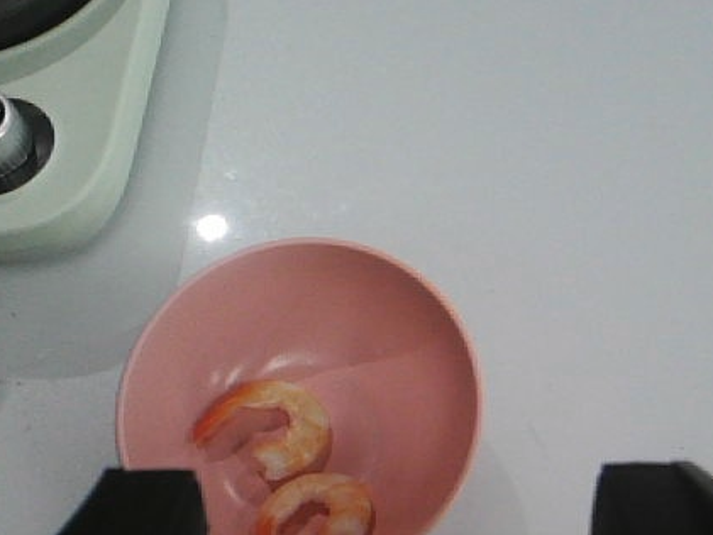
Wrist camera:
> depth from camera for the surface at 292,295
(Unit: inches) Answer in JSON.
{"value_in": 13.8}
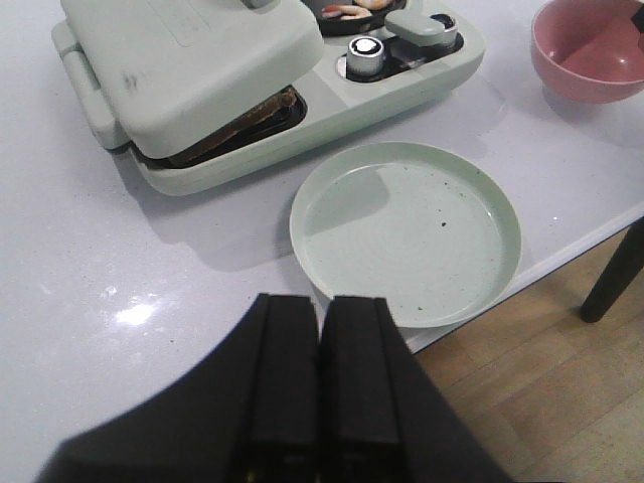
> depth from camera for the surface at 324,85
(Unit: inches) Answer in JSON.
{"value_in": 17.4}
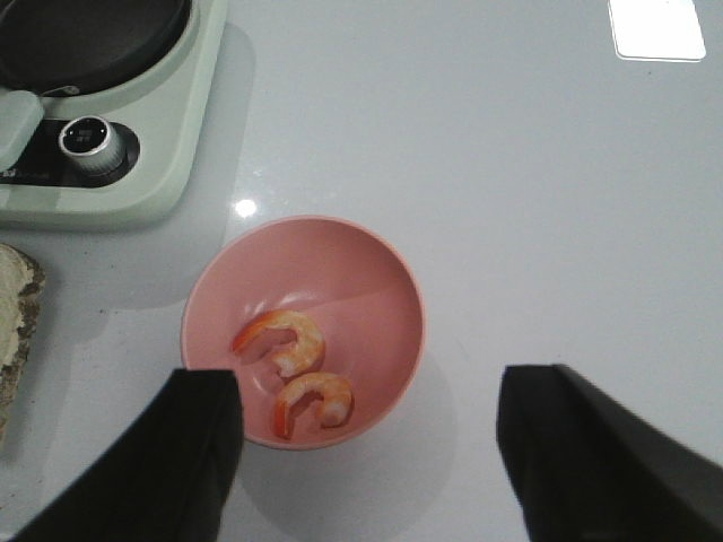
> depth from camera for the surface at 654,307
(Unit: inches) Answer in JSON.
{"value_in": 14.4}
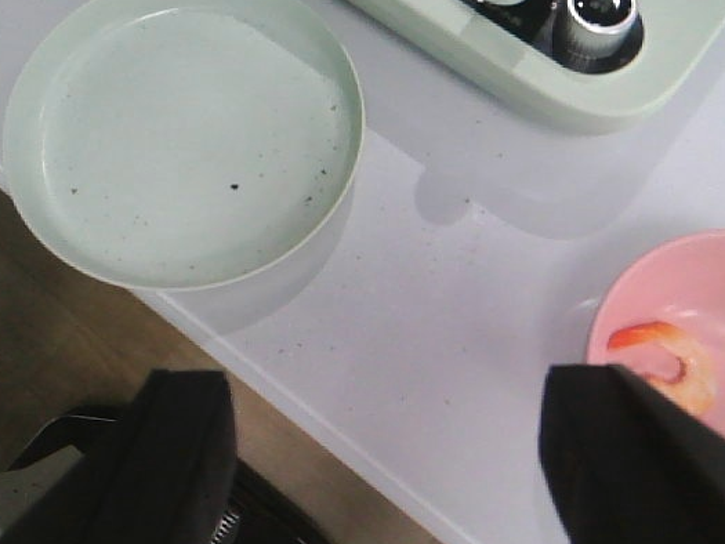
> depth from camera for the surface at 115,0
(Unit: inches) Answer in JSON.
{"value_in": 14.6}
